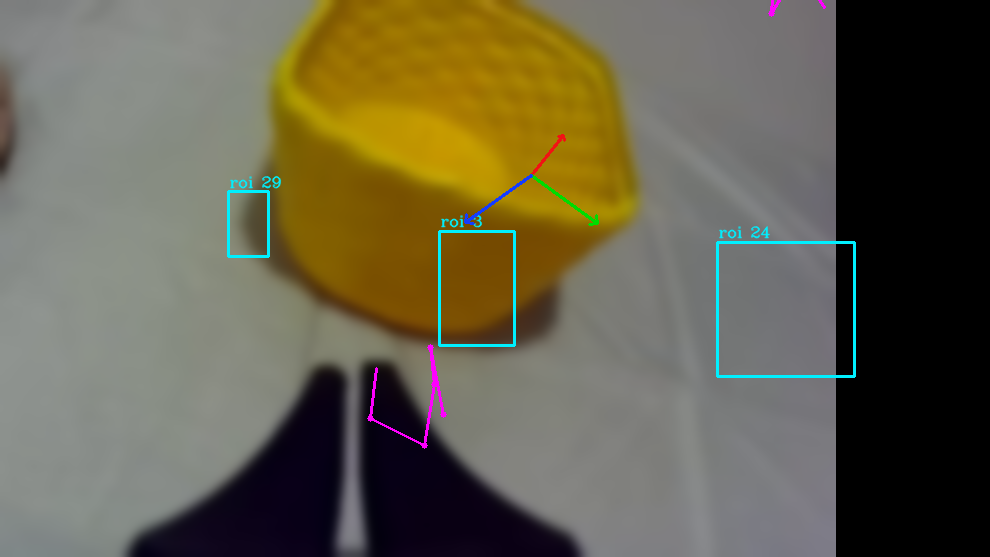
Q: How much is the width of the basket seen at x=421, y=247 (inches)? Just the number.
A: 6.3
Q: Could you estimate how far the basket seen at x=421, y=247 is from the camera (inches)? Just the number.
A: 11.5
